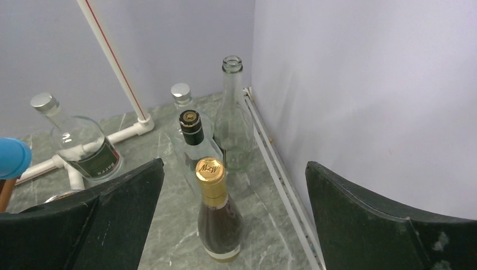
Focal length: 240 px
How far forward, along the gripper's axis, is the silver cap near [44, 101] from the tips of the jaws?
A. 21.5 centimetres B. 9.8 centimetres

A

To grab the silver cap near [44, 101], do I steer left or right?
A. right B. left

B

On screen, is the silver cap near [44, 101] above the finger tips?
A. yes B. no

A

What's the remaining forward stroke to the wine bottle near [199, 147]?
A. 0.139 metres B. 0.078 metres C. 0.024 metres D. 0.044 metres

A

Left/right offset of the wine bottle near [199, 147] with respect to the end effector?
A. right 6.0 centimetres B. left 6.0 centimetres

B

